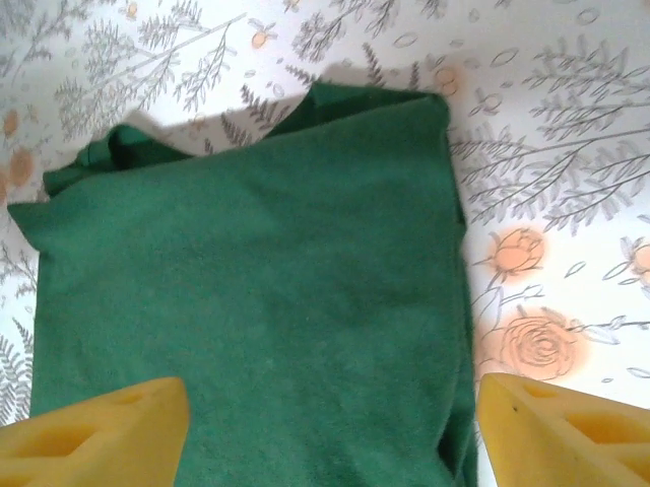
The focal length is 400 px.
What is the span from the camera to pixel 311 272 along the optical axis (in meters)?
0.163

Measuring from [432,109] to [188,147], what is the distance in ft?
0.486

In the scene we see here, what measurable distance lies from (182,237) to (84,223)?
7.6 centimetres

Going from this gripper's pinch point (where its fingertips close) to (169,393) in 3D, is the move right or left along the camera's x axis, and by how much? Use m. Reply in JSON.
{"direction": "left", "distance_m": 0.035}

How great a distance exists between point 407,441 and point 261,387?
0.206ft

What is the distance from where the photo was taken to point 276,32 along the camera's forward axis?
0.213m

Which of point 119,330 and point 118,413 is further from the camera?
point 119,330

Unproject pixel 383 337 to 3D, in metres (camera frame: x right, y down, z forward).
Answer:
(0.020, 0.035, 0.146)

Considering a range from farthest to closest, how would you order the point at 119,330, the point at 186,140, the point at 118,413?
the point at 186,140 → the point at 119,330 → the point at 118,413

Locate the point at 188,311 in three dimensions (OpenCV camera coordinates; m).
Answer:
(-0.066, 0.032, 0.186)

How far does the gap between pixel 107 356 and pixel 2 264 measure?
0.593ft

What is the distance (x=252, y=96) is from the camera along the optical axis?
0.219 m

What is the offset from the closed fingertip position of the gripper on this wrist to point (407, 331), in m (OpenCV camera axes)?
(0.028, -0.004, 0.050)

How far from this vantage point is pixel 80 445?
6.4cm

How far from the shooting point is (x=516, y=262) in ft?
0.539

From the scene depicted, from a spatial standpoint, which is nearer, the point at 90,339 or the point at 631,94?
the point at 631,94

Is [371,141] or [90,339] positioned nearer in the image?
[371,141]

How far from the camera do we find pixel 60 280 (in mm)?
242

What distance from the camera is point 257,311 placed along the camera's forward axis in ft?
0.559

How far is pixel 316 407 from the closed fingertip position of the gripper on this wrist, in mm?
69

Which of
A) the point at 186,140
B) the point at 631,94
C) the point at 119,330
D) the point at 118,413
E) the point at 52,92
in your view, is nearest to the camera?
the point at 118,413

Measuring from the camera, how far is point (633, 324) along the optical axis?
148 mm

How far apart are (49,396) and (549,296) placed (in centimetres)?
27.3

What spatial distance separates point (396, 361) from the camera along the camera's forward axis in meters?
0.144

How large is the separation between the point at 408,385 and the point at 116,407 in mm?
99

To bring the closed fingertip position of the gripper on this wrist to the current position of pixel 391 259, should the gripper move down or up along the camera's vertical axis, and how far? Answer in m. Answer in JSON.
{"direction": "up", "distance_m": 0.029}

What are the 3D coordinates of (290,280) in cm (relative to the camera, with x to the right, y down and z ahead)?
(-1.5, 1.6, 16.6)
